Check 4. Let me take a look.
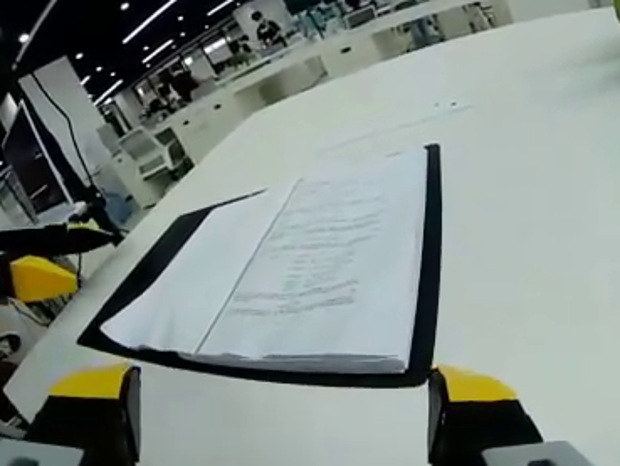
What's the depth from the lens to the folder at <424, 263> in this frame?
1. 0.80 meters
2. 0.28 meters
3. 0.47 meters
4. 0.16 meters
2. 0.28 meters

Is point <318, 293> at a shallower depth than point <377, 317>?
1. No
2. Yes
1. No

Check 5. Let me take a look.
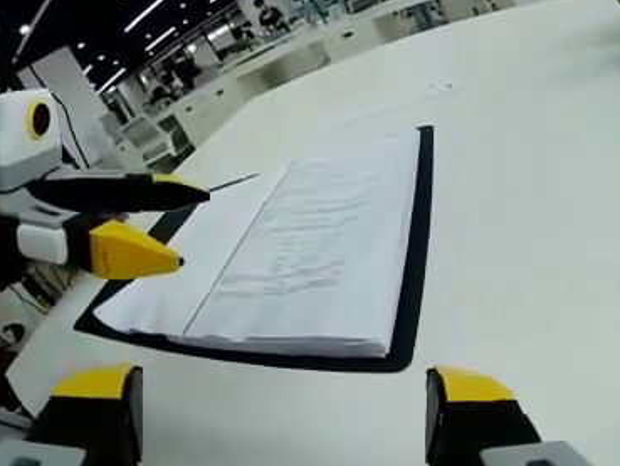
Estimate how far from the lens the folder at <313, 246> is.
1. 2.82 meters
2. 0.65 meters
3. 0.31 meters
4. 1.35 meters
3. 0.31 meters

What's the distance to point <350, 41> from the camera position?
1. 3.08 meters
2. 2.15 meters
2. 2.15 meters

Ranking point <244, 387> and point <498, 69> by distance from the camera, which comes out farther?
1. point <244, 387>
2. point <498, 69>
2. point <498, 69>

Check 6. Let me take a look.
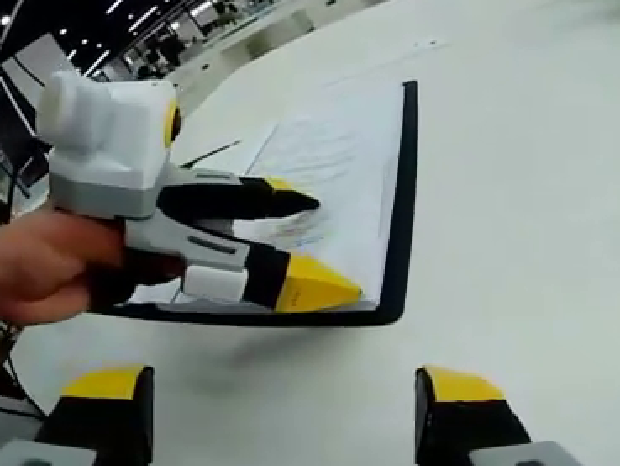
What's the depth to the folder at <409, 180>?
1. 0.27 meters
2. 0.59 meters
1. 0.27 meters

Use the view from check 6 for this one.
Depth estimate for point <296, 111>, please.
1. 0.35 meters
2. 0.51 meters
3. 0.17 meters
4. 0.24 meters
2. 0.51 meters

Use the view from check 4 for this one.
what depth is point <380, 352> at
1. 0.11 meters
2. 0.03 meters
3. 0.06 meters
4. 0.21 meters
4. 0.21 meters

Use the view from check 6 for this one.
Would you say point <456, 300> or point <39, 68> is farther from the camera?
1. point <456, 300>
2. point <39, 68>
2. point <39, 68>

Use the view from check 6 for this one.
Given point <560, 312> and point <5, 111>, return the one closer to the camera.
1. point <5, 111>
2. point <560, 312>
2. point <560, 312>

